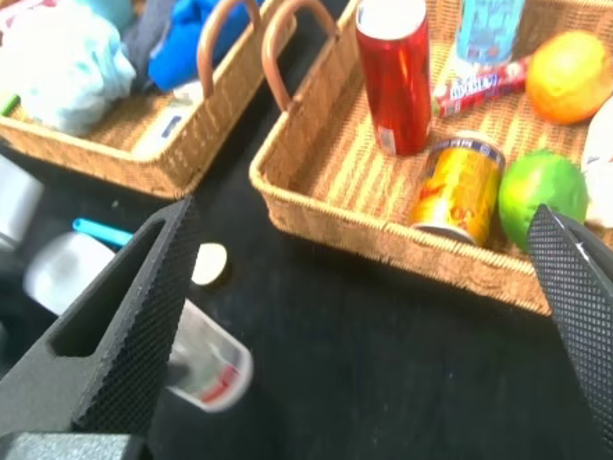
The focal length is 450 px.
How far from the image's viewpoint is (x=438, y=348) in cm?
35.4

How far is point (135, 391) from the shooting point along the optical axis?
88 mm

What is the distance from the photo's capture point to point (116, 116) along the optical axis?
0.569 m

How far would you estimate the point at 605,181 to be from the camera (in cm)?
34.0

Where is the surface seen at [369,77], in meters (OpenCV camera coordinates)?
(0.052, -0.125, 0.369)

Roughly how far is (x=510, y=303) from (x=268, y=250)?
22.0 centimetres

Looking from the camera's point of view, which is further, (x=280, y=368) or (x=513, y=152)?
(x=513, y=152)

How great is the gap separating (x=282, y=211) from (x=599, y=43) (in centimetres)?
31.4

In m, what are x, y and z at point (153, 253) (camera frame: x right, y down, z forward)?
(-0.035, 0.005, 0.106)

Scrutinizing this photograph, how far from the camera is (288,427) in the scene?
1.145 ft

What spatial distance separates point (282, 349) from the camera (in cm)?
38.1

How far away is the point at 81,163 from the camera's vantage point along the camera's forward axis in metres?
0.514

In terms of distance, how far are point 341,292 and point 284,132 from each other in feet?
0.511

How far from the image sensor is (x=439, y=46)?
50.9 cm

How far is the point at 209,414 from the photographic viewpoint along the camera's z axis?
36.7 centimetres

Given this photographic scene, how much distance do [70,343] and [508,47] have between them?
0.471 metres

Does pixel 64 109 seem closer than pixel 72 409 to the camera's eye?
No

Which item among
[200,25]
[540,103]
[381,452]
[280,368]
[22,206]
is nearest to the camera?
[22,206]

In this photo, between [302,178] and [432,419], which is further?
[302,178]

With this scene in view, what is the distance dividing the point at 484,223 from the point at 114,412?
316 mm

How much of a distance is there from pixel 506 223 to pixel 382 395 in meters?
0.166

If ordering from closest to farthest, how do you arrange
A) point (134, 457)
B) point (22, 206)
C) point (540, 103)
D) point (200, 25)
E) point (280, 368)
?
point (134, 457)
point (22, 206)
point (280, 368)
point (540, 103)
point (200, 25)

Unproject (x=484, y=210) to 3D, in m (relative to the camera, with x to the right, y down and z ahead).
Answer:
(0.139, -0.015, 0.344)
